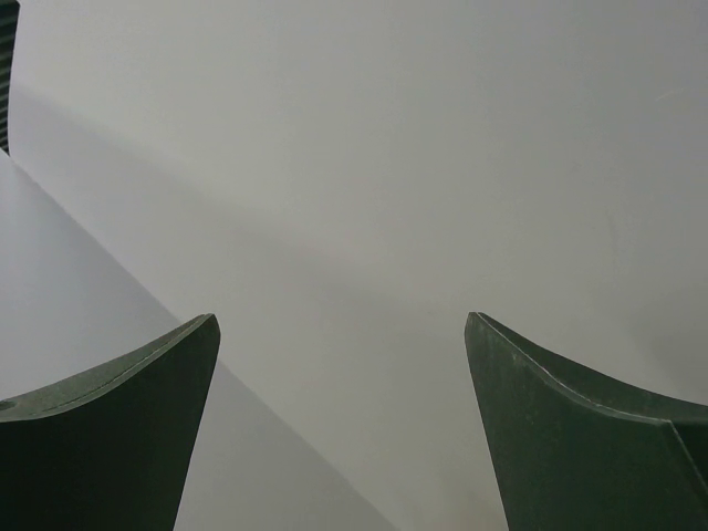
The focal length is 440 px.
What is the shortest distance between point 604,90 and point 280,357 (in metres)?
0.462

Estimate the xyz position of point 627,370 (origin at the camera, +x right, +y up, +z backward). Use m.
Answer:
(0.194, -0.073, -0.307)

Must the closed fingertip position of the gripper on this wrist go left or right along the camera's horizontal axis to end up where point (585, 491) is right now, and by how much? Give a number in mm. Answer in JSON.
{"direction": "right", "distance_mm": 44}

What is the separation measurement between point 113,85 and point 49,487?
0.407 metres

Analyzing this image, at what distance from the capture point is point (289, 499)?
69.3 cm

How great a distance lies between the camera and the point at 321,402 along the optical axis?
0.591 m

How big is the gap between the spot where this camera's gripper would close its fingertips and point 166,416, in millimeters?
61

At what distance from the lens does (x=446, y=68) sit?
0.808 ft

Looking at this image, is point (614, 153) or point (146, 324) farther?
point (146, 324)

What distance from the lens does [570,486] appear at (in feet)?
0.250

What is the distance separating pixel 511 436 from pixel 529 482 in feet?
0.041

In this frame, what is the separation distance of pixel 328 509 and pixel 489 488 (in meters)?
0.325

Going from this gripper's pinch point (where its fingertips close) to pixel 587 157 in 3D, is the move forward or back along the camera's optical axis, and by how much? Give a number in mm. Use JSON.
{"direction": "forward", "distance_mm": 87}

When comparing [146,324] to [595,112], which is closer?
[595,112]

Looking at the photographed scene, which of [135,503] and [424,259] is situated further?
[424,259]

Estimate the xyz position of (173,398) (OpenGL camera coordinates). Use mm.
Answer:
(-48, -34, -113)

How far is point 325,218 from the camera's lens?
0.361 m

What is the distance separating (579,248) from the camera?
0.269m

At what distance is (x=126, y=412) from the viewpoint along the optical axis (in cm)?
9.1

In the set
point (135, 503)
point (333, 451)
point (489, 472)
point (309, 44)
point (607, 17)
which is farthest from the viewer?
point (333, 451)

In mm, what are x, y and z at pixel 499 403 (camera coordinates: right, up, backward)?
(37, -35, -113)

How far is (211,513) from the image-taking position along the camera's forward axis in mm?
622

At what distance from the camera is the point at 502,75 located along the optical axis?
0.234 meters

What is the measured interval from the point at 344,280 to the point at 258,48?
0.200m

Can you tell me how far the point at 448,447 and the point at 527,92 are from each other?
40.3cm

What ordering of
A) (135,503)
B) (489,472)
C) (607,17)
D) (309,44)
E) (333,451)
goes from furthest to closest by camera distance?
1. (333,451)
2. (489,472)
3. (309,44)
4. (607,17)
5. (135,503)

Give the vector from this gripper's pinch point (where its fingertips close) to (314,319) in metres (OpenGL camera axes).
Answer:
(-0.039, -0.035, -0.314)
